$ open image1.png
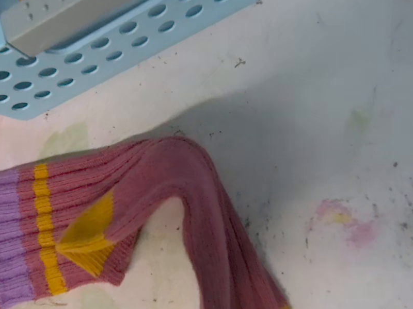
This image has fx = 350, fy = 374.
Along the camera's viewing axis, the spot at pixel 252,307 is 0.167 m out.
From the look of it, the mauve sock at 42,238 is 0.187 m from the camera.
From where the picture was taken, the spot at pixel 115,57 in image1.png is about 0.181 m away.
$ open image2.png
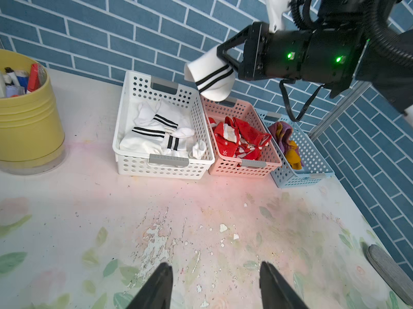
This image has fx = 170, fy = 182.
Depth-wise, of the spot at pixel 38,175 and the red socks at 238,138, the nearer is the spot at pixel 38,175.
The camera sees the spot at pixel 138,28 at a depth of 0.510 m.
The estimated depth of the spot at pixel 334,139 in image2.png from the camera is 0.832 m.
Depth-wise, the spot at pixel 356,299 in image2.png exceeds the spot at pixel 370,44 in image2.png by 0.218 m.
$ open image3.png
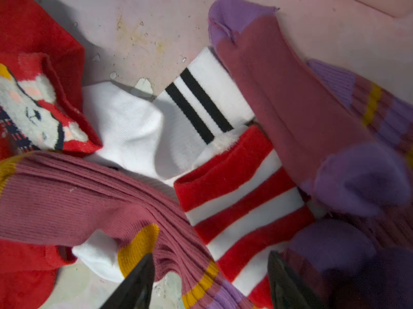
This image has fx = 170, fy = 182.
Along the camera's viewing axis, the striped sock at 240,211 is 0.124 m out.
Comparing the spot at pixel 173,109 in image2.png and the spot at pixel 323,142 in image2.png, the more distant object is the spot at pixel 323,142 in image2.png.
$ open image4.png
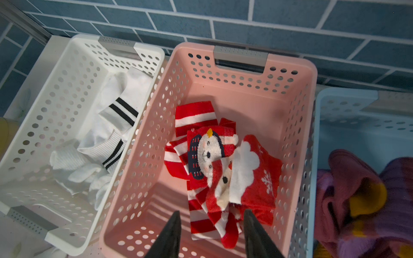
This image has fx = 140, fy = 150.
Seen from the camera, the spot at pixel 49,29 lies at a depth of 0.423 m.
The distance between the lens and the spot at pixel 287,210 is 0.162 m.
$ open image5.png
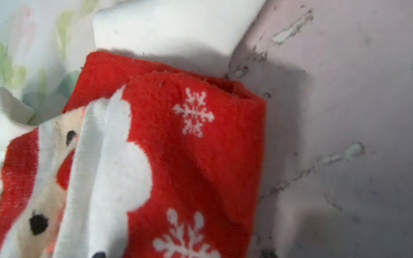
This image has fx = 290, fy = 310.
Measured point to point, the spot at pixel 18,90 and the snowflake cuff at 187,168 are 0.176 m apart.
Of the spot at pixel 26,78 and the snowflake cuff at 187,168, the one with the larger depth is the spot at pixel 26,78.
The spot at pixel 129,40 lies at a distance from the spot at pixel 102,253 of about 0.086 m.
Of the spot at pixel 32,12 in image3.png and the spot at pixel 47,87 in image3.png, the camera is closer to the spot at pixel 47,87 in image3.png.
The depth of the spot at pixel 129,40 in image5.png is 0.133 m.
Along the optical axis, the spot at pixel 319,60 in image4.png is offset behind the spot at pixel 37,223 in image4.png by 0.047 m.
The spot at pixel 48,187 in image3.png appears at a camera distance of 0.129 m.
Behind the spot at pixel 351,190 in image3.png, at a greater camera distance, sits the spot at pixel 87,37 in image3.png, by 0.080 m.
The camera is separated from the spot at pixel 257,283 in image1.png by 0.167 m.
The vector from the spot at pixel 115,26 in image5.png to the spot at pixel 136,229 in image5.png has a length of 0.091 m.
